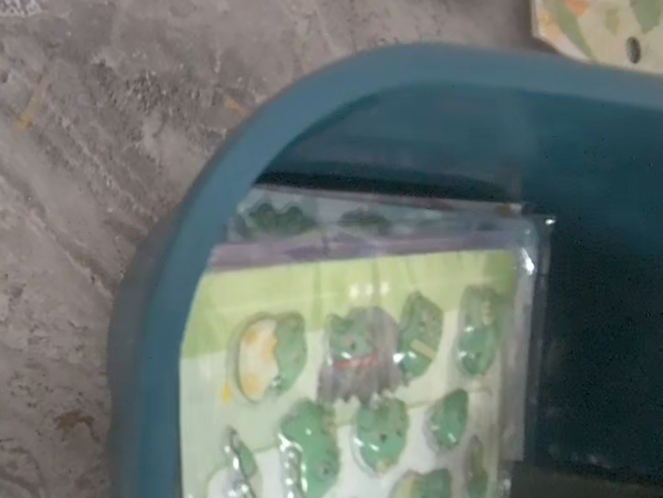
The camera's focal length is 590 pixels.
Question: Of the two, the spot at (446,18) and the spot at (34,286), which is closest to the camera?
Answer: The spot at (34,286)

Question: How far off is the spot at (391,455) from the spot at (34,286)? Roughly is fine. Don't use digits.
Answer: Nine centimetres

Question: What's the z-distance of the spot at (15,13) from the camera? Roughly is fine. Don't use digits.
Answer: Twelve centimetres

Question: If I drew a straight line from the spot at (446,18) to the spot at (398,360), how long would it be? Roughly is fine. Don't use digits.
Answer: Ten centimetres

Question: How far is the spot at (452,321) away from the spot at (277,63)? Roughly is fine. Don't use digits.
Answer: Seven centimetres

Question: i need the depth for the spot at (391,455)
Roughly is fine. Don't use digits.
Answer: Fourteen centimetres

